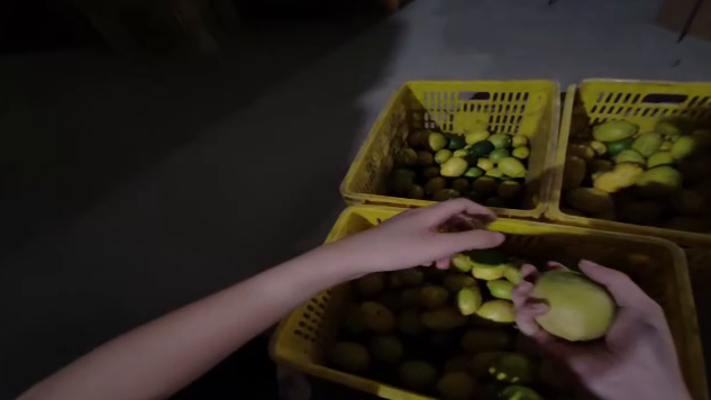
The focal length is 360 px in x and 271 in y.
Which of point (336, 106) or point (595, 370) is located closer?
point (595, 370)

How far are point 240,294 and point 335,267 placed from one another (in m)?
0.063

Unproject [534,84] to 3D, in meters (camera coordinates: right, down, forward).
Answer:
(0.401, -0.336, 0.840)

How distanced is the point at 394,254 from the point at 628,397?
162mm

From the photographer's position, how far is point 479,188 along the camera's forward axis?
0.868 metres

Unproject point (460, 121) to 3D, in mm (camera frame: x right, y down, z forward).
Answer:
(275, -265, 970)

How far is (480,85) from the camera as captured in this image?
0.870 m

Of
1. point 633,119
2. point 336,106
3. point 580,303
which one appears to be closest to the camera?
point 580,303

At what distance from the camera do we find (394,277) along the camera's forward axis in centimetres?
65.8

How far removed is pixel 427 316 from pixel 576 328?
0.419 meters

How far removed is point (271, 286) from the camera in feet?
0.714

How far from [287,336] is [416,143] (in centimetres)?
73.1

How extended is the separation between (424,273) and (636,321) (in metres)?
0.447

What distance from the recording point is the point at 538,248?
572 mm

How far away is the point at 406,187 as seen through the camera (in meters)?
0.912

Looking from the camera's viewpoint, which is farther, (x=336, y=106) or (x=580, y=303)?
(x=336, y=106)

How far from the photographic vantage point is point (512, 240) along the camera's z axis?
0.577 metres

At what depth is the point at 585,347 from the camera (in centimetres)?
21.1

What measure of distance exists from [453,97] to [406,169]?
25.7 centimetres

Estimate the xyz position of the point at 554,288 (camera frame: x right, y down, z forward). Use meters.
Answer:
(0.138, 0.081, 0.234)

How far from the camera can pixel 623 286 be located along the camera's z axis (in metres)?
0.223

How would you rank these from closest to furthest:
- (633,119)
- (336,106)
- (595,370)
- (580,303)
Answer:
(595,370), (580,303), (633,119), (336,106)
